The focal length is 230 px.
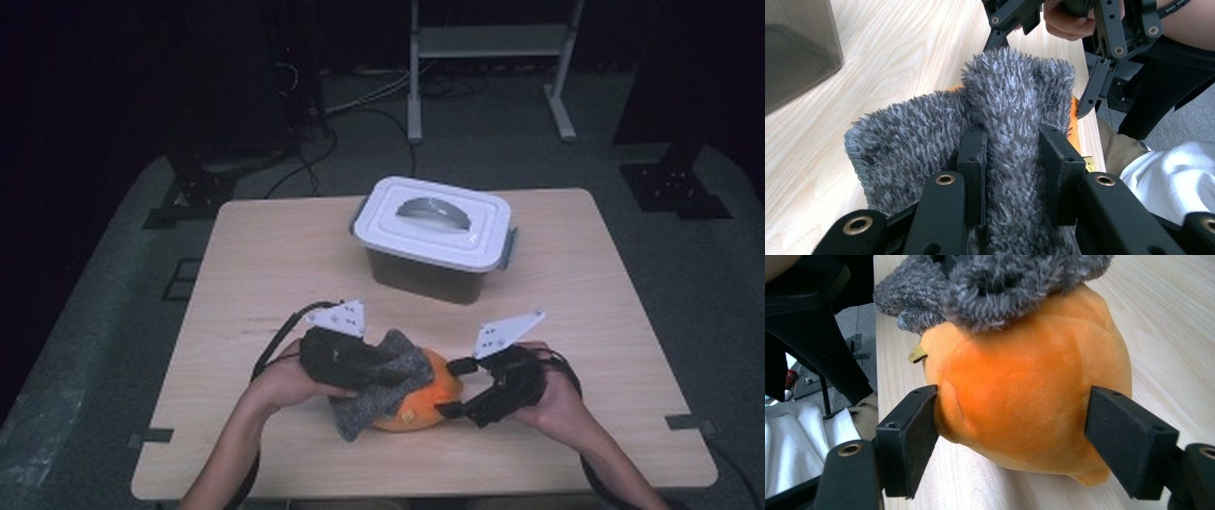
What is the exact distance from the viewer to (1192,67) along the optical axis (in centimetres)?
36.7

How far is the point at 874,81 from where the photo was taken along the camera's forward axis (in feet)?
0.826

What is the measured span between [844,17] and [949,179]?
1.115 feet

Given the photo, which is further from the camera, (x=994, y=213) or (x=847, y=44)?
(x=847, y=44)

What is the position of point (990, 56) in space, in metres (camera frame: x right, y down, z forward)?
(0.000, -0.033, 0.108)

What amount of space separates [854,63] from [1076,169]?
0.274 m

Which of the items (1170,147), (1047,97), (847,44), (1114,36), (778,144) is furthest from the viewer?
(1170,147)

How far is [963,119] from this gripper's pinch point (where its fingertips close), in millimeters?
26

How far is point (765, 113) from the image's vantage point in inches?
8.00

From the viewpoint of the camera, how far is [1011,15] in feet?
0.543

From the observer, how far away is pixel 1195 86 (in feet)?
1.311

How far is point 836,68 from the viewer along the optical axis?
0.246 metres

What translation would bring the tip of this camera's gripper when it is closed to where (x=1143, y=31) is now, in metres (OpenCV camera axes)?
(0.084, -0.066, 0.027)

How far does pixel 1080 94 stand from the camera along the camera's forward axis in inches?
11.88

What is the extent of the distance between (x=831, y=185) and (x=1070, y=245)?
0.597 ft

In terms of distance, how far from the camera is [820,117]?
8.42 inches

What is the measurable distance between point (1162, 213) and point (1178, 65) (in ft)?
0.804

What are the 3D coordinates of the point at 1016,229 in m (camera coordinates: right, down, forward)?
(0.010, 0.037, 0.084)

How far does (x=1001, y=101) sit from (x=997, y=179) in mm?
32

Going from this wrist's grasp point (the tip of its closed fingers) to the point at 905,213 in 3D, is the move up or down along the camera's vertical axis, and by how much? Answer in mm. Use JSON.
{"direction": "down", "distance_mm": 18}

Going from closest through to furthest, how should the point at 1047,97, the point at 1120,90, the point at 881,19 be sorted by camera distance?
the point at 1047,97 < the point at 881,19 < the point at 1120,90

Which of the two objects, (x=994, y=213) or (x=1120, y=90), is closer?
(x=994, y=213)

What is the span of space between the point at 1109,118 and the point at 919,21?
1207 mm

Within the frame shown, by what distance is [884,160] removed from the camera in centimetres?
10.6

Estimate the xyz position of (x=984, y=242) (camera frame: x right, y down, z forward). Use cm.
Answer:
(-0.2, 4.3, 8.6)

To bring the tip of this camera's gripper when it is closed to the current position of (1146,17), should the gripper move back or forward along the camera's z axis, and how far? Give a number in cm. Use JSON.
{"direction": "forward", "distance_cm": 2.7}
